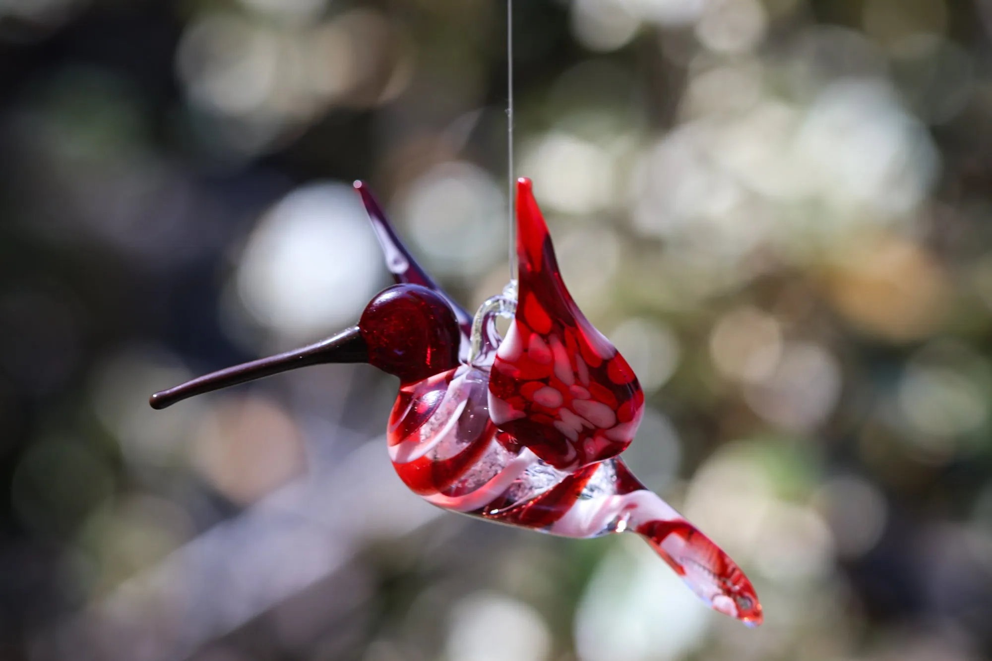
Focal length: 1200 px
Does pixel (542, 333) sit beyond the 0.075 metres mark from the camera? yes
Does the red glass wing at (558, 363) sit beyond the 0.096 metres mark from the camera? yes
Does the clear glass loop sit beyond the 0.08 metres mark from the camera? yes
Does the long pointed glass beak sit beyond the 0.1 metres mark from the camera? yes
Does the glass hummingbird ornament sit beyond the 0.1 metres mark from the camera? yes
